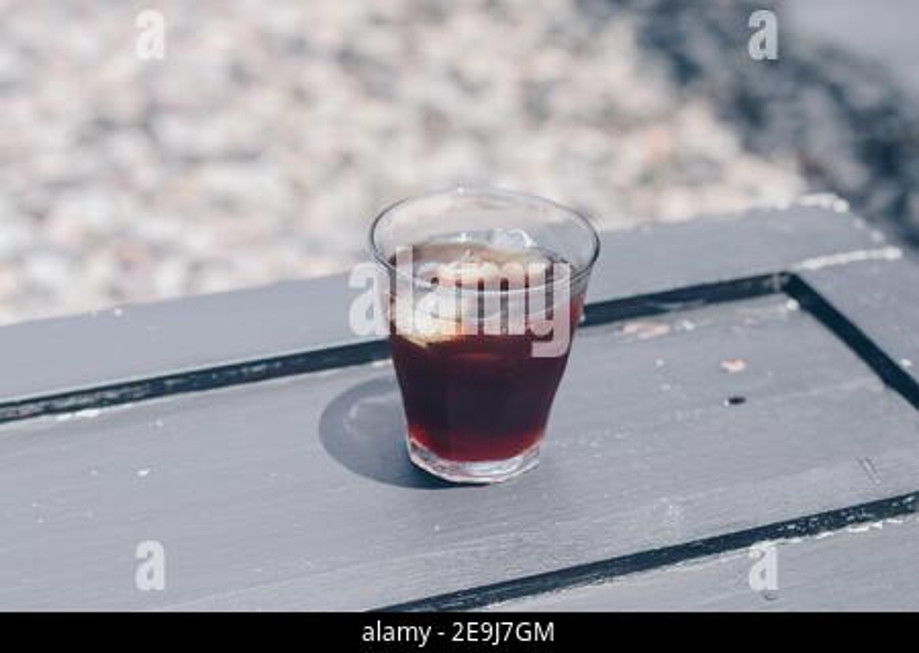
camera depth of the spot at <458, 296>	75 cm
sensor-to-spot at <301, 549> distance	76 cm
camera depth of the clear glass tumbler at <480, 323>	76 cm
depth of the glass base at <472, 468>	79 cm
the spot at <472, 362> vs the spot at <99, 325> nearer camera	the spot at <472, 362>
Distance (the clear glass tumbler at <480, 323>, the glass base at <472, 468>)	6 cm
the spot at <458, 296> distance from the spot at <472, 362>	3 cm
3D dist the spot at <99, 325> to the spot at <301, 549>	18 cm
